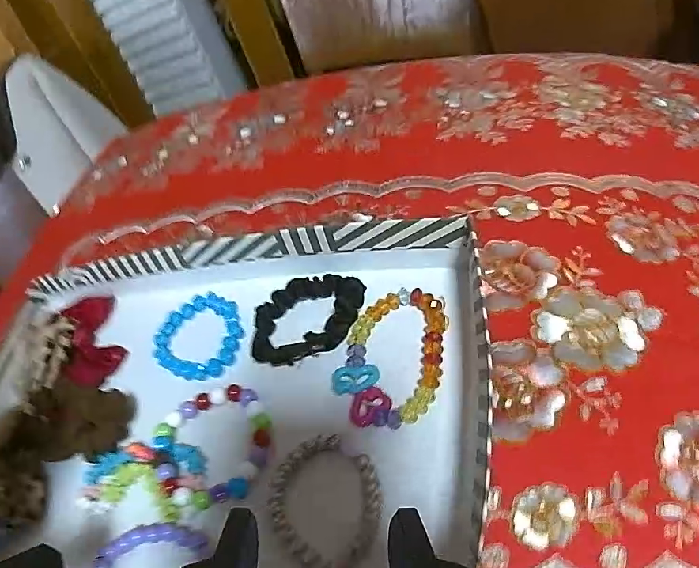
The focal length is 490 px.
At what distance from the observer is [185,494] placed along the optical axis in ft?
0.70

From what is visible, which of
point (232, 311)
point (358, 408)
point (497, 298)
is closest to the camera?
point (358, 408)

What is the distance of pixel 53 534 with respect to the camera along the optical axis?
21.3 centimetres

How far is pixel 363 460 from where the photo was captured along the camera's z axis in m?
0.21

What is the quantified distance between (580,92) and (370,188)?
24.7cm

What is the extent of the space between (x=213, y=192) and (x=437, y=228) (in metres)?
0.23

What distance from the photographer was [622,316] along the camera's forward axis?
9.26 inches

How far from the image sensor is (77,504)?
0.736 feet

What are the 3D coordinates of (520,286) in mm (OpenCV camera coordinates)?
(96, -2, 263)

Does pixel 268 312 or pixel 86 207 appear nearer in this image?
pixel 268 312

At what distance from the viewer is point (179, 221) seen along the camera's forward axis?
395 millimetres

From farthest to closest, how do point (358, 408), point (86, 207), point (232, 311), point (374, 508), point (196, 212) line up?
point (86, 207) → point (196, 212) → point (232, 311) → point (358, 408) → point (374, 508)

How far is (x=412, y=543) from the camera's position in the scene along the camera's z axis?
96mm

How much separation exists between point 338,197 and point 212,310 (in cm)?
12.6

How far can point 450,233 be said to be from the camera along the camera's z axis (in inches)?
10.23

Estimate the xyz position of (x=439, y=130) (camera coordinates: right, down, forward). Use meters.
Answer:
(0.076, -0.133, 0.399)

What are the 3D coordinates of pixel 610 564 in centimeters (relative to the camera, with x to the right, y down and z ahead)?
(11.0, 10.6, 15.4)

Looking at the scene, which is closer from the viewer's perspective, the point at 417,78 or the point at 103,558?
the point at 103,558

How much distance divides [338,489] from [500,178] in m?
0.24

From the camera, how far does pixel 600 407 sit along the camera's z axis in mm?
203

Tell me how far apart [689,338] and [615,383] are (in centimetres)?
5.8

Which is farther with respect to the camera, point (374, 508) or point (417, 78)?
point (417, 78)

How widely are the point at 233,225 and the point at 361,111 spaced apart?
0.585ft
